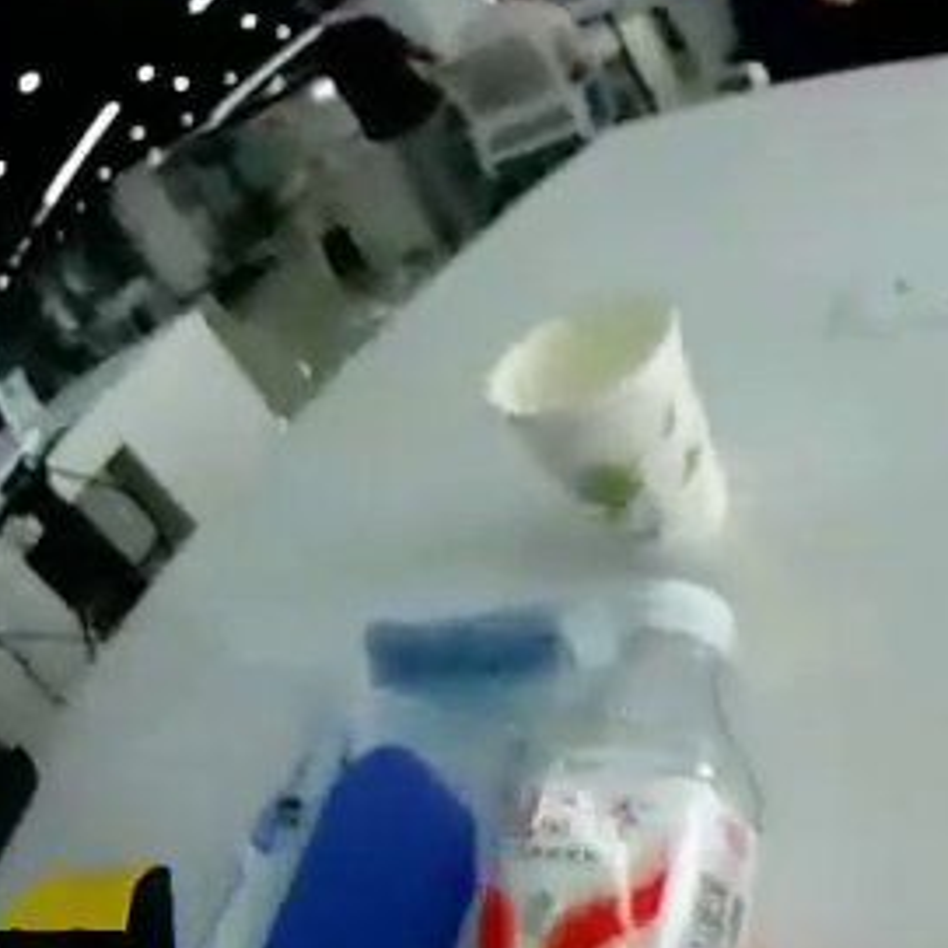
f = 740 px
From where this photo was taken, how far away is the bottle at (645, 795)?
14.8 centimetres

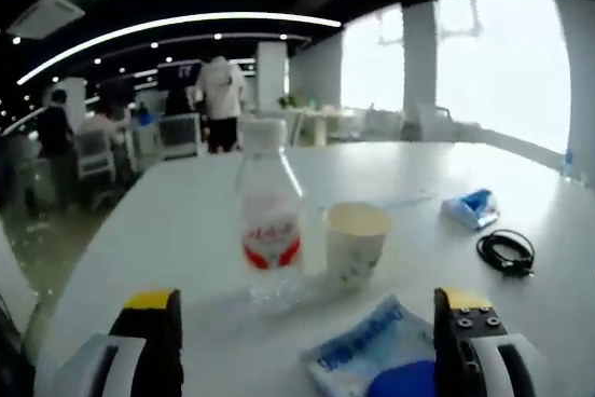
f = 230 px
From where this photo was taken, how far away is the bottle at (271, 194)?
16.1 centimetres

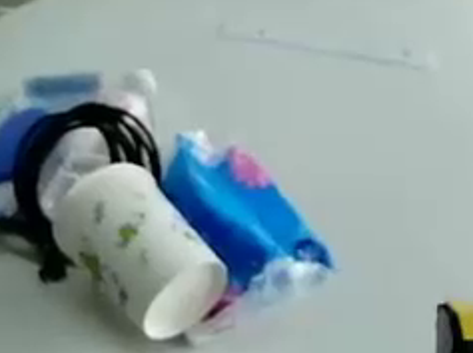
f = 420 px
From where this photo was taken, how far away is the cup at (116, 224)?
20.3 centimetres

